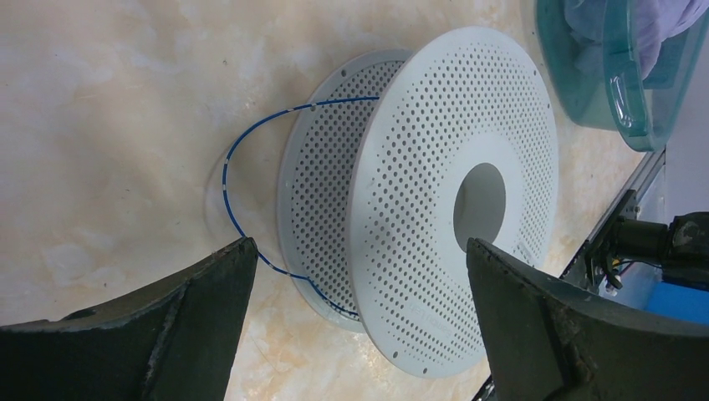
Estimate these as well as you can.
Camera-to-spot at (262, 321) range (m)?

0.204 m.

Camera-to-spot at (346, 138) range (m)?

0.223 m.

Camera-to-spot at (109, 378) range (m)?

0.064 m.

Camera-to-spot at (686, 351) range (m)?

0.048 m.

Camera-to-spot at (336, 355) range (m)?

0.242 m.

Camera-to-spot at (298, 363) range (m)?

0.223 m.

